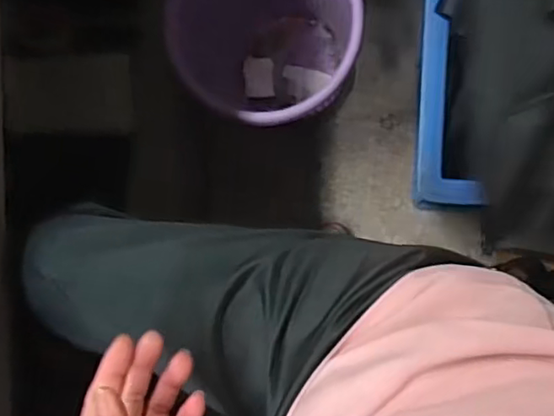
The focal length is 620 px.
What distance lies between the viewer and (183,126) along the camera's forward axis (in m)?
0.98

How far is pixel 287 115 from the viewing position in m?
0.88

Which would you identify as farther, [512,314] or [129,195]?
[129,195]

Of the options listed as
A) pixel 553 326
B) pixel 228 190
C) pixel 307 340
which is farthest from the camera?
pixel 228 190

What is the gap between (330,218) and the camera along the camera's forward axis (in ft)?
3.67

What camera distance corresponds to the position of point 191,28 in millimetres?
928

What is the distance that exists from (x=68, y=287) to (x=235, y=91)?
2.088ft

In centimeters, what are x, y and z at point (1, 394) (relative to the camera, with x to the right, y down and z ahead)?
(-22.4, 15.4, 52.9)

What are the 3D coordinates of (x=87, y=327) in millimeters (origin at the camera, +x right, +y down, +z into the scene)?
(-151, 97, 514)

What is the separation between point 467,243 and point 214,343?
26.69 inches

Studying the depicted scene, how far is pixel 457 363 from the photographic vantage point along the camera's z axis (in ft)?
1.18

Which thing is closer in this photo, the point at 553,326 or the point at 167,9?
the point at 553,326

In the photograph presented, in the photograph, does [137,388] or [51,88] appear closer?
[137,388]

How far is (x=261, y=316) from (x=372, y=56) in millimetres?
768

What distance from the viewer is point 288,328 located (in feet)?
1.52

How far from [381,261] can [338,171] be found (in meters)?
0.66

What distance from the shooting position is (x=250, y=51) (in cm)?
110.7

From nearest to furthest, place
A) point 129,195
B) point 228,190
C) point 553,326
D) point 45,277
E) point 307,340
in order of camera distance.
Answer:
point 553,326 < point 307,340 < point 45,277 < point 129,195 < point 228,190

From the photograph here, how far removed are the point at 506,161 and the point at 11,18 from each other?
28.72 inches

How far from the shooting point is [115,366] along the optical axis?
17.01 inches

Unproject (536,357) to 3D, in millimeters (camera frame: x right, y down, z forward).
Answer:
(154, 89, 350)

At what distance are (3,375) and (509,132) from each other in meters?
0.45

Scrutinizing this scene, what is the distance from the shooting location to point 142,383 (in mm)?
443
